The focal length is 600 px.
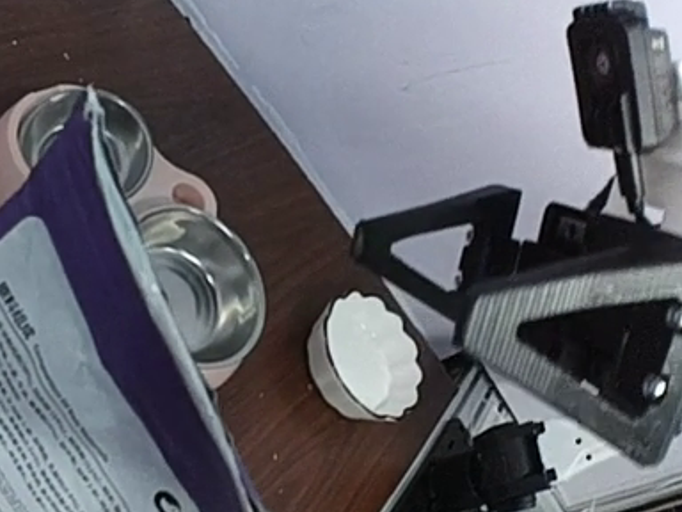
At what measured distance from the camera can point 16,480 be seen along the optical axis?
181 mm

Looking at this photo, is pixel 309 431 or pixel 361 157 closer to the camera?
pixel 309 431

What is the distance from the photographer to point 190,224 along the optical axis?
0.493 m

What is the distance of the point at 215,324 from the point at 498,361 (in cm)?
38.2

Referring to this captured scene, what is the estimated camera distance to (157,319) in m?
0.141

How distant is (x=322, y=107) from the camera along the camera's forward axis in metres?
0.769

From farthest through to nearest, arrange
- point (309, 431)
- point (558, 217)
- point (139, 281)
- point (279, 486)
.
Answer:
point (309, 431), point (279, 486), point (558, 217), point (139, 281)

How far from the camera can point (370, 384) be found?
1.912ft

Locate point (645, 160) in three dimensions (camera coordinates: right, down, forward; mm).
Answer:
(113, -36, 201)

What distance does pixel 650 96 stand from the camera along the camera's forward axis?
182mm

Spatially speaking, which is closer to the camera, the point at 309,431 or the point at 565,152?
the point at 309,431

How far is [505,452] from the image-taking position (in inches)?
21.15

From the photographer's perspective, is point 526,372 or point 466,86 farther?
point 466,86

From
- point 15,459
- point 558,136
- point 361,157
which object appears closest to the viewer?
point 15,459

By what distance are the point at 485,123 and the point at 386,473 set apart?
1.340 feet

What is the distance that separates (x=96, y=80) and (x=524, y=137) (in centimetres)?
47.8

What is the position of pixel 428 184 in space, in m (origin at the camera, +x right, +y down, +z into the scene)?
(0.110, -0.090, 0.742)

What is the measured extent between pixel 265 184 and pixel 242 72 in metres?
0.205

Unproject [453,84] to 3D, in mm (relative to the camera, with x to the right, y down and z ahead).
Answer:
(135, -202, 681)

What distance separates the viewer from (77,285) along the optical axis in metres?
0.156

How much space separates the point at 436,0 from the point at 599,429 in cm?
60.6

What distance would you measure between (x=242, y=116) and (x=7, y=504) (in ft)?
1.938

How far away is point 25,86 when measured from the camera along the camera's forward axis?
506 millimetres
